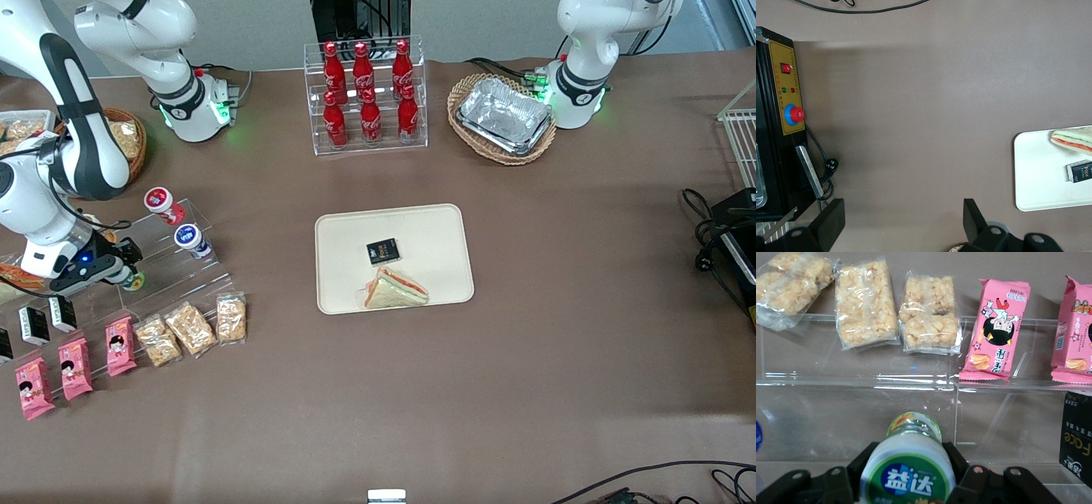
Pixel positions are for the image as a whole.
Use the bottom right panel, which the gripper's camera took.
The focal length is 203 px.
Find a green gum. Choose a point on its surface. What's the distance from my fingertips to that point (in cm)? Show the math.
Where the fingertips would meet: pixel (913, 447), depth ~ 15.5 cm
Green gum: pixel (909, 468), depth ~ 10.4 cm
Forward = object depth - fingertip depth = 10.4 - 15.5 = -5.1 cm
Right of the fingertips ~ 0.1 cm
Down from the fingertips ~ -0.7 cm
Distance = sqrt(forward**2 + right**2 + down**2) = sqrt((-5.1)**2 + 0.1**2 + (-0.7)**2) = 5.1 cm
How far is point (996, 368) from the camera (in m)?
0.219
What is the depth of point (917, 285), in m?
0.248
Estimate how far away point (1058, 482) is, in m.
0.288
